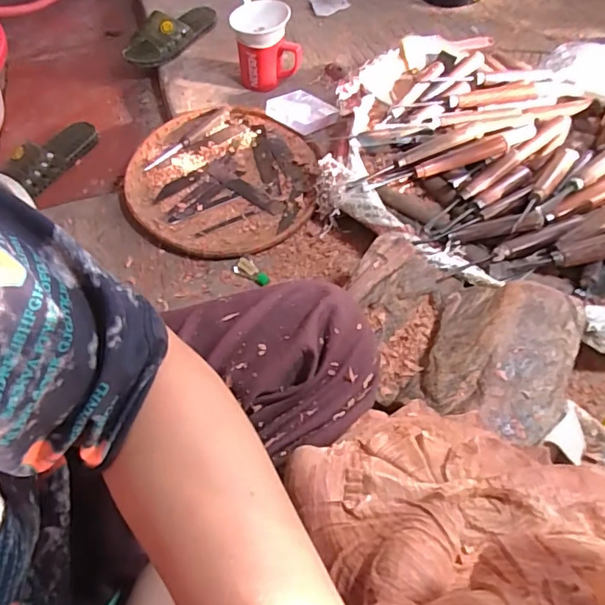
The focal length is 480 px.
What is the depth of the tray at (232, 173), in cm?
74.7
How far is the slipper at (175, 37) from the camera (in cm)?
100.0
